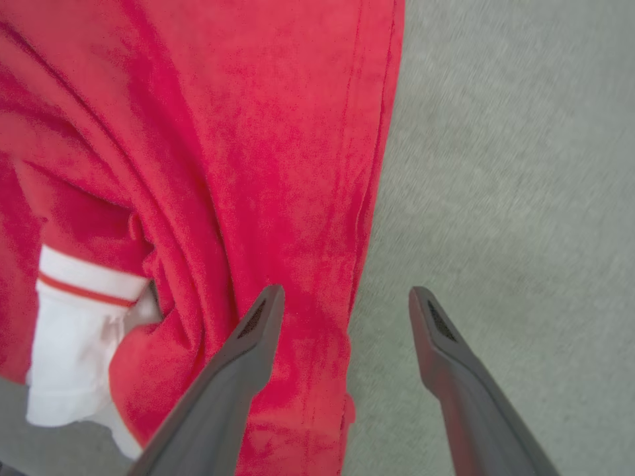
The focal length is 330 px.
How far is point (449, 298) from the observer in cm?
16.4

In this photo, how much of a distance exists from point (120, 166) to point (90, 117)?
25 millimetres

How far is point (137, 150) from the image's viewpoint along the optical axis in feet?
0.457

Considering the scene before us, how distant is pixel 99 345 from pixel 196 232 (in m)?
0.059

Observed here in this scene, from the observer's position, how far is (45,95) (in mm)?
142

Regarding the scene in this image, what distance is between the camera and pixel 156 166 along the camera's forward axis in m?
0.140

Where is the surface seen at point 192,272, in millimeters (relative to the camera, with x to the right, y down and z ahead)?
(-52, 15, 140)

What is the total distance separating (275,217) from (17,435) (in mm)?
168

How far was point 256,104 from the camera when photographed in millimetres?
155

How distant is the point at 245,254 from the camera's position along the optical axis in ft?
0.485

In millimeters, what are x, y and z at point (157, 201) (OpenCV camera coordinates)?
(-66, -15, 139)

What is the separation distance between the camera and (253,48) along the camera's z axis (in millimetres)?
152

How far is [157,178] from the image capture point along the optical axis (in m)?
0.139

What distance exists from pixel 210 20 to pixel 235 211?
0.088 metres

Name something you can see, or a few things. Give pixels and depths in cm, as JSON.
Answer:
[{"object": "garment", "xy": [216, 133], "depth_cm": 15.0}]
